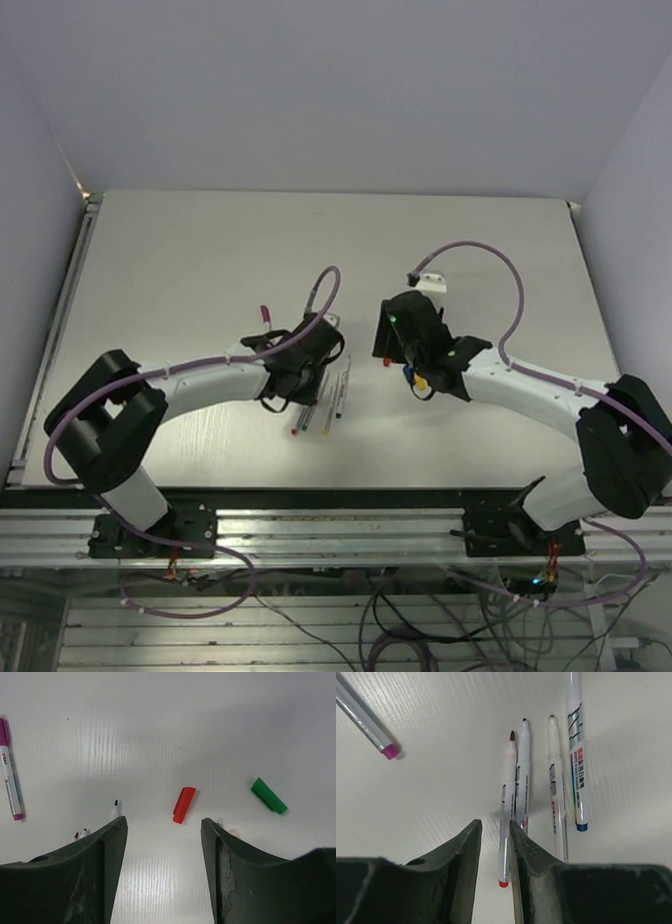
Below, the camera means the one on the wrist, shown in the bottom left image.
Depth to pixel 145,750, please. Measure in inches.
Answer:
9.4 inches from the camera.
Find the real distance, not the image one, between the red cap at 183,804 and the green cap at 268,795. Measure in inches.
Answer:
It's about 3.4 inches.
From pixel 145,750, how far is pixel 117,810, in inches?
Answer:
I get 3.1 inches.
